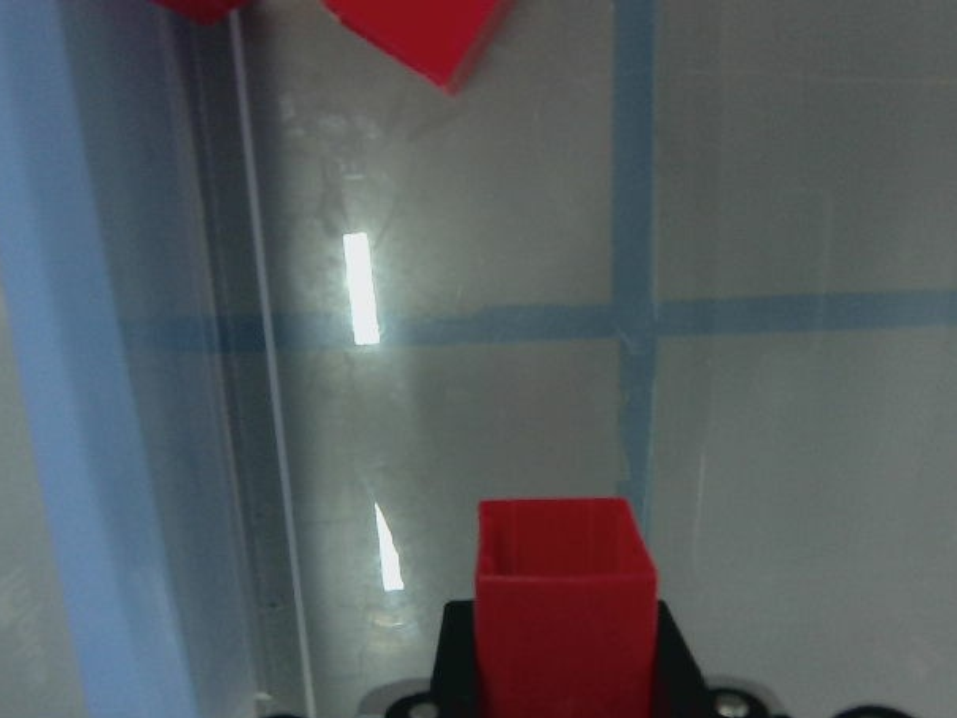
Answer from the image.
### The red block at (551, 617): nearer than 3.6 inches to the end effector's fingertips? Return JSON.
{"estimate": true}

